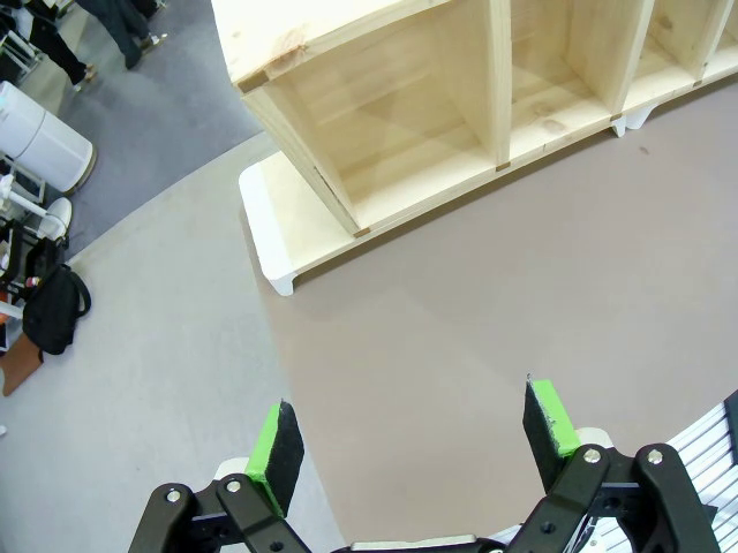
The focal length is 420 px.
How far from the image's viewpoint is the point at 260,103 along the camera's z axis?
0.891ft

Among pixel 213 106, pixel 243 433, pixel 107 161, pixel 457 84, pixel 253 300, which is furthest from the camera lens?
pixel 107 161

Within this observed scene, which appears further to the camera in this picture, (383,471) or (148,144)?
(148,144)

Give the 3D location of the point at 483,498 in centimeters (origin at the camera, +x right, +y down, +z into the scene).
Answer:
(13.5, 25.4, 43.6)

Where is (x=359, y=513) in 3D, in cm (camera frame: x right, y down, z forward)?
(-1.2, 28.7, 46.7)

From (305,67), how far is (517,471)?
21.54 inches

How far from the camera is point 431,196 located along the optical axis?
48.7 centimetres

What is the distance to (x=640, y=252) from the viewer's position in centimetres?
46.4

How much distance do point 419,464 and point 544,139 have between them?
427 millimetres

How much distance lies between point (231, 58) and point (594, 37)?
0.427 m

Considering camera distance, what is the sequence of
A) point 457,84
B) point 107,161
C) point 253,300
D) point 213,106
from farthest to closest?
1. point 107,161
2. point 213,106
3. point 253,300
4. point 457,84

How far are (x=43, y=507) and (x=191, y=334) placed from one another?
1.543 metres

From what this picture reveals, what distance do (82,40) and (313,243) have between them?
4268 millimetres

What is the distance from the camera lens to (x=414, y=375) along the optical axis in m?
0.501

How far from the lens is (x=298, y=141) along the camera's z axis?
329 mm

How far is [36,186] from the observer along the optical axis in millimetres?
2133

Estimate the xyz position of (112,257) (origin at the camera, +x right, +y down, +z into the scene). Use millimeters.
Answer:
(-1285, -127, 1823)

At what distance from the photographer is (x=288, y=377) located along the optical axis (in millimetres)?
539

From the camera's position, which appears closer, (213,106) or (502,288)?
(502,288)

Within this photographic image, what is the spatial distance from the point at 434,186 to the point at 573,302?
0.224 m

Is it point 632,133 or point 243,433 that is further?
point 243,433

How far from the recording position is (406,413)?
0.491m

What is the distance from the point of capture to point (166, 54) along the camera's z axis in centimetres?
222.0
